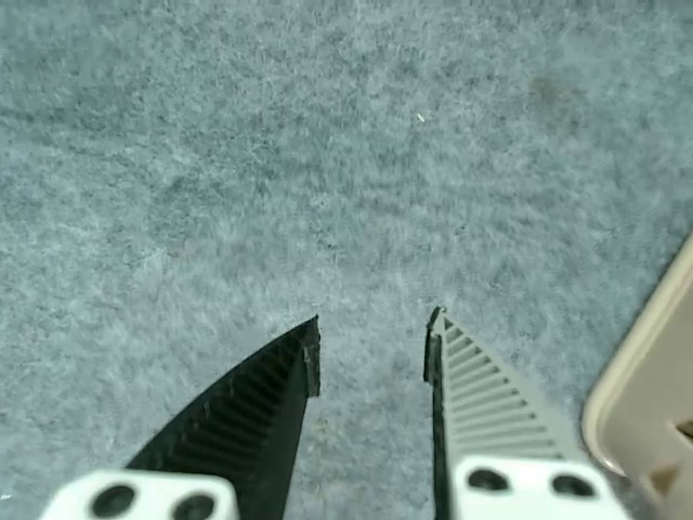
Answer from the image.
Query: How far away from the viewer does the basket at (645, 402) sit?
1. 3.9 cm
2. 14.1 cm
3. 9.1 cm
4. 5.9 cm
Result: 2. 14.1 cm
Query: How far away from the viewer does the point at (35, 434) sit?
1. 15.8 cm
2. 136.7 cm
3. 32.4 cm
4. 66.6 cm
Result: 1. 15.8 cm
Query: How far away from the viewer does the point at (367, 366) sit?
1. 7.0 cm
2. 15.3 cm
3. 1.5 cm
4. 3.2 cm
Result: 2. 15.3 cm
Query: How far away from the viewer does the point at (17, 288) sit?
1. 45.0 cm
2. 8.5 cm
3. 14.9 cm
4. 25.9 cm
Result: 3. 14.9 cm
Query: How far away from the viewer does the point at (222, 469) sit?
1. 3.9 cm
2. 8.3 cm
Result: 2. 8.3 cm
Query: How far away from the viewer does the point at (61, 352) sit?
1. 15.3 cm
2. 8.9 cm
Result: 1. 15.3 cm
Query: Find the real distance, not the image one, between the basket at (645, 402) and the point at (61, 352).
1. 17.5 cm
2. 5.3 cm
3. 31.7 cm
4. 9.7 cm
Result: 1. 17.5 cm
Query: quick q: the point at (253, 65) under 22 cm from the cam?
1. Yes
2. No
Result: 1. Yes
